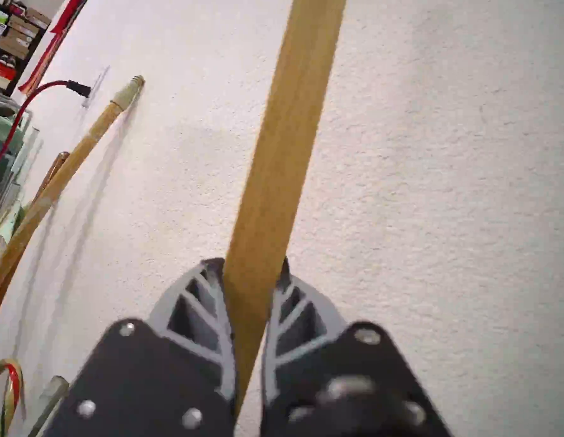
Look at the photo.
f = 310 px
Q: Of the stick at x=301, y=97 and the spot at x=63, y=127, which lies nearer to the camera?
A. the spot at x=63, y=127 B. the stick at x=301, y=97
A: B
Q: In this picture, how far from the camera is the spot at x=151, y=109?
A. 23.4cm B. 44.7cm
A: B
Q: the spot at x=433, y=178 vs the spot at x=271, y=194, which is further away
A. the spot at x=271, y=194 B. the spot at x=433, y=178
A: B
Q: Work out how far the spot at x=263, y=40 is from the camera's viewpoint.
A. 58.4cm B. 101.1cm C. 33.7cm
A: C
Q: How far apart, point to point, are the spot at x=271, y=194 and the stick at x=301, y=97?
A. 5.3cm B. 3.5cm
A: B
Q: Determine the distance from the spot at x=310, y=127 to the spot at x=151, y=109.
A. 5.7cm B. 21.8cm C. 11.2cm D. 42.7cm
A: D
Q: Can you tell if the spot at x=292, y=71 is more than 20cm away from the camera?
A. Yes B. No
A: B
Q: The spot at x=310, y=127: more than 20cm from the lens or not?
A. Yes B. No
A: B
